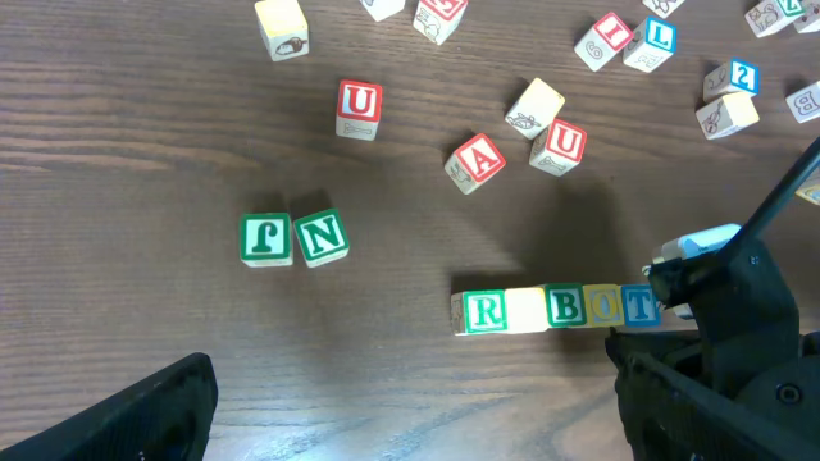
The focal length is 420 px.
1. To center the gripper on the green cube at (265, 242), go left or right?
Left!
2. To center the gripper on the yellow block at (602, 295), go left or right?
Right!
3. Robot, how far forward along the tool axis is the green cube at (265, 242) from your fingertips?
The green cube at (265, 242) is 16.0 centimetres ahead.
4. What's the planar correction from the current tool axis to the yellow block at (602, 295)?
It's 13.5 centimetres to the right and 9.9 centimetres down in the gripper's frame.
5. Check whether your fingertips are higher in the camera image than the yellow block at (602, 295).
No.
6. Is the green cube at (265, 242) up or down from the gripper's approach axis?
In the tool frame, the vertical direction toward the green cube at (265, 242) is down.
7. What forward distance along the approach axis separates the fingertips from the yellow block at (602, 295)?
Roughly 17.5 centimetres.
